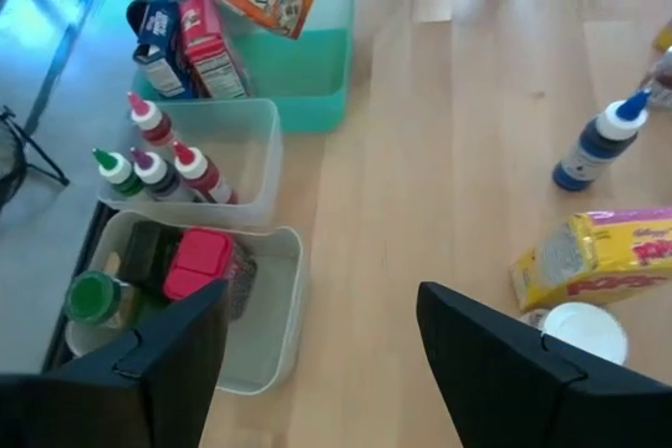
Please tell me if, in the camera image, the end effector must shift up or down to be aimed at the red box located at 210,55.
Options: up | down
up
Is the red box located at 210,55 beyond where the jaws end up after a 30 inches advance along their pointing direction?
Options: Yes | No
No
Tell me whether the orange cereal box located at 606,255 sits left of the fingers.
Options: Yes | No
No
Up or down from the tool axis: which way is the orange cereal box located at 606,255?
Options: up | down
down
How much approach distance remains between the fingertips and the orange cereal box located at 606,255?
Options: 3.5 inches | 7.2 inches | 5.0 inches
5.0 inches
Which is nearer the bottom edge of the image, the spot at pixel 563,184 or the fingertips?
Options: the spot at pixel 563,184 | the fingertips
the fingertips
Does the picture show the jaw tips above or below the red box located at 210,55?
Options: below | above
below
